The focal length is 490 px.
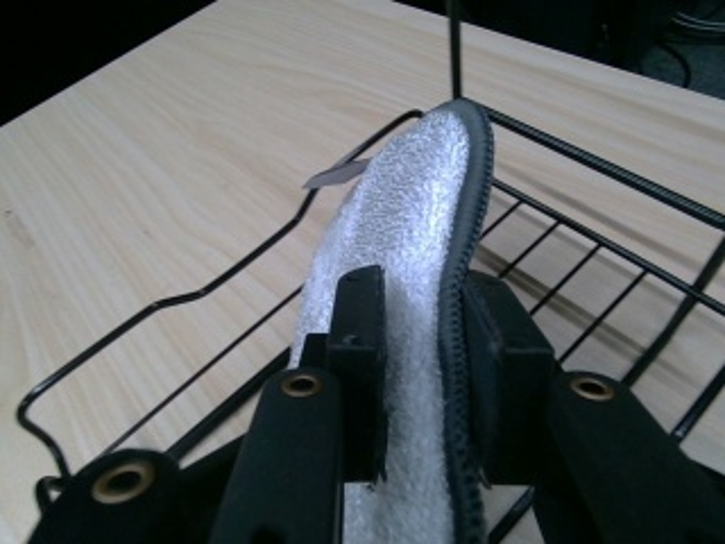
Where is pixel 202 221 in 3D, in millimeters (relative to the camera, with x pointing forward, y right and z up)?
(280, -90, 29)

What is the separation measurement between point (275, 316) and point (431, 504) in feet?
0.531

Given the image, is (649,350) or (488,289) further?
(649,350)

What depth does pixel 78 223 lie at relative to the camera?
30.1cm

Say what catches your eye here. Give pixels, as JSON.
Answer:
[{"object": "insole", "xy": [404, 214]}]

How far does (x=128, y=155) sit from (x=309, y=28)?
0.172 m

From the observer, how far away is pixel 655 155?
24.1cm

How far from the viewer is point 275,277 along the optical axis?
0.243 metres

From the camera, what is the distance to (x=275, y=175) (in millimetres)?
291

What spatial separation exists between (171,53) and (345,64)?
0.167 m

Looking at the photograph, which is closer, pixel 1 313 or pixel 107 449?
pixel 107 449

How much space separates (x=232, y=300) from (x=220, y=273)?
20 mm

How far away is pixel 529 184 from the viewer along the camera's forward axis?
24.6 centimetres

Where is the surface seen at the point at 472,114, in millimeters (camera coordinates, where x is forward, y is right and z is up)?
(108, 24, 35)

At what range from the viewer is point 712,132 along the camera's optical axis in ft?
0.796

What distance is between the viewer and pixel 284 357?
0.216 m

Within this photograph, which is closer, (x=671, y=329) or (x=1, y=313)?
(x=671, y=329)

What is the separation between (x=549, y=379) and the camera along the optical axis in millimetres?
69
